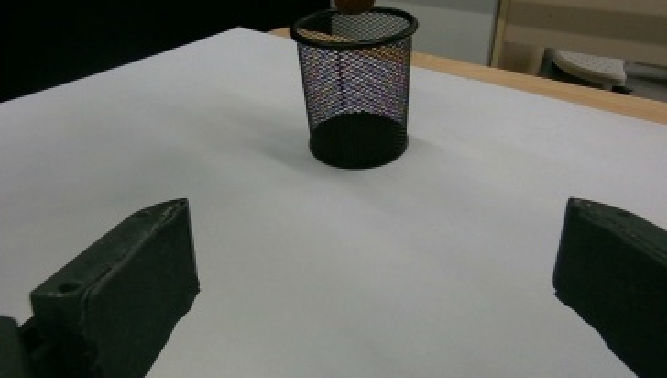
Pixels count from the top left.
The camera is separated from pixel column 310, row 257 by 24cm.
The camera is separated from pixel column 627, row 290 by 7cm.
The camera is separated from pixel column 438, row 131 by 35cm.
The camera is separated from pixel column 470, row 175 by 29cm.
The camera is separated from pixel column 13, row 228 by 28cm.
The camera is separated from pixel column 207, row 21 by 125cm.
